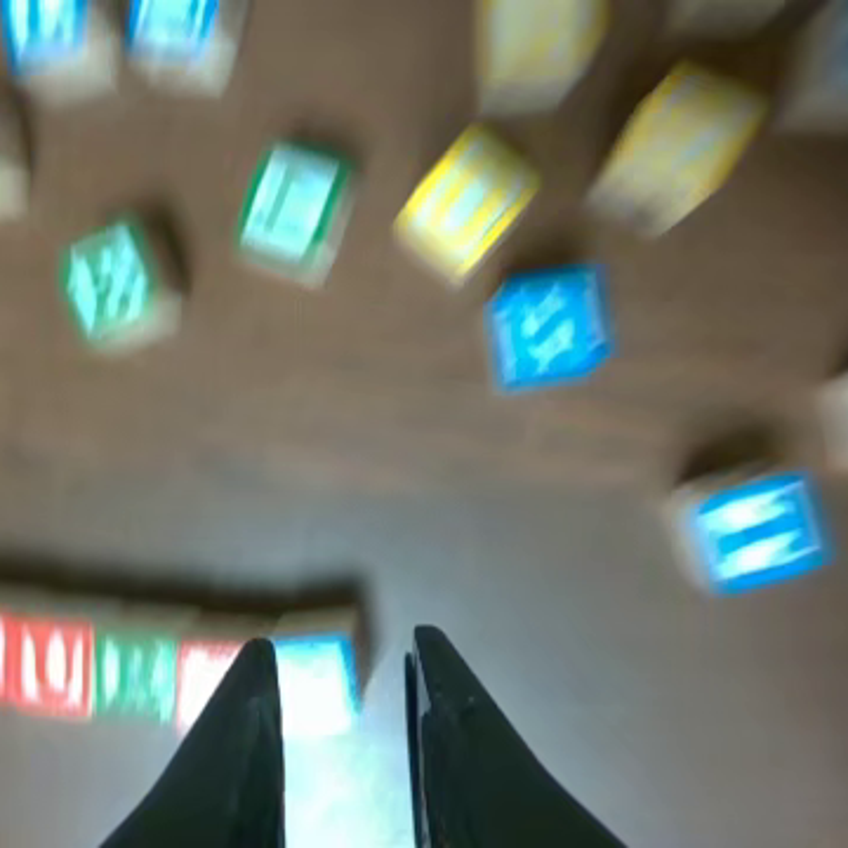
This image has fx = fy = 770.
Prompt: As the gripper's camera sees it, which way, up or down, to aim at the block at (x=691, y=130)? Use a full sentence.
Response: In the camera picture, the vertical way to aim at the block at (x=691, y=130) is up.

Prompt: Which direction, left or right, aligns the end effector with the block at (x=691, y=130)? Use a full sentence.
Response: With respect to the fingers, the block at (x=691, y=130) is located on the right.

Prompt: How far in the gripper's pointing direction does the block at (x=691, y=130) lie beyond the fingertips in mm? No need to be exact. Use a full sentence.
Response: The fingertips would draw even with the block at (x=691, y=130) after a forward move of 179 millimetres.

